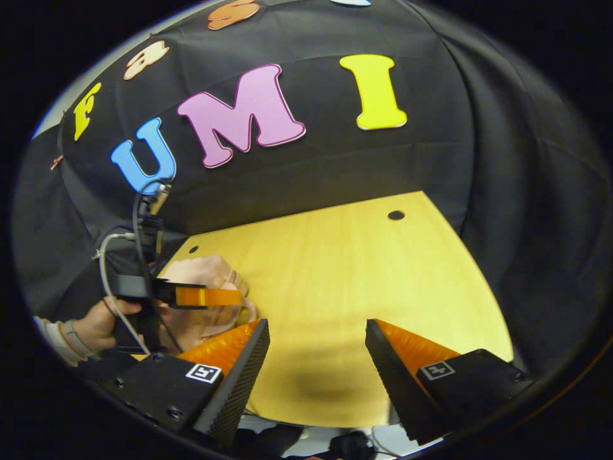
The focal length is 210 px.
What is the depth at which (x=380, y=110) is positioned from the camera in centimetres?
46.6

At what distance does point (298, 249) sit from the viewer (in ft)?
2.044

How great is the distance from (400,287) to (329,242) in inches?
10.57

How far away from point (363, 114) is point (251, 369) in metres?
0.638

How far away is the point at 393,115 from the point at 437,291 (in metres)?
0.544

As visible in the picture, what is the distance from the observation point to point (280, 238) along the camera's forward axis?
0.695 metres

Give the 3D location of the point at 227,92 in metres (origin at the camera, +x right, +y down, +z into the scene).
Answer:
(-0.229, -0.452, 0.427)

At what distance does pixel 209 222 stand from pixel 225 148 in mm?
377

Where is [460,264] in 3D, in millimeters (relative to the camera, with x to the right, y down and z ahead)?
(374, 92, 388)

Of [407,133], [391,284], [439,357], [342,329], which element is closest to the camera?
[439,357]

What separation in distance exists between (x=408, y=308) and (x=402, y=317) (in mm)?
25

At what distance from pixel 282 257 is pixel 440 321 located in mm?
471

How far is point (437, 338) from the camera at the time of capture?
0.891ft

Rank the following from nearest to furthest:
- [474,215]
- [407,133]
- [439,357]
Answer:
[439,357], [407,133], [474,215]

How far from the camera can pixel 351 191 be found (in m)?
0.672

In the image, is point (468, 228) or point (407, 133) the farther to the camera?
point (468, 228)

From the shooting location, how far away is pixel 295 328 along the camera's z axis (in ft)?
1.294

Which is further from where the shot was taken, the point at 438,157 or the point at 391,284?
the point at 438,157

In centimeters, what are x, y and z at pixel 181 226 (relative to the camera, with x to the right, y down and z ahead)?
(-57.5, -2.2, 81.5)

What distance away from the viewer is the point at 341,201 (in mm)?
715

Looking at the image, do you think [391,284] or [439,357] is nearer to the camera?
[439,357]

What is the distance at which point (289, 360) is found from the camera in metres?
0.330

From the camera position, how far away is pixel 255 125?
51.0 cm
